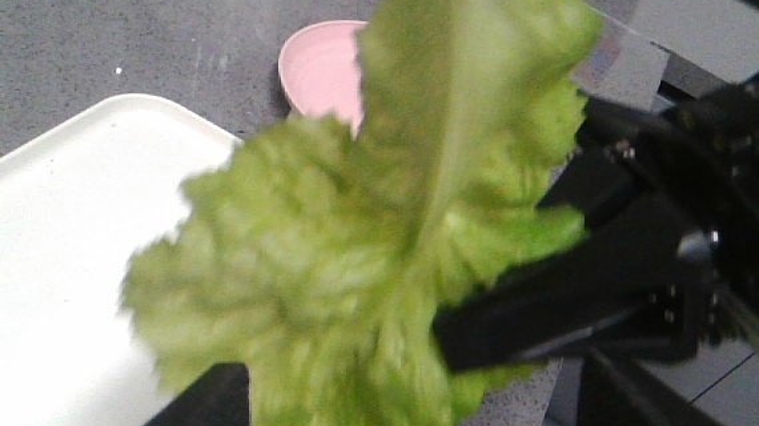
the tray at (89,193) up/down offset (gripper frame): Down: 4.9 cm.
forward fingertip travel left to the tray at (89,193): 27.4 cm.
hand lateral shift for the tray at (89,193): Left: 18.2 cm.
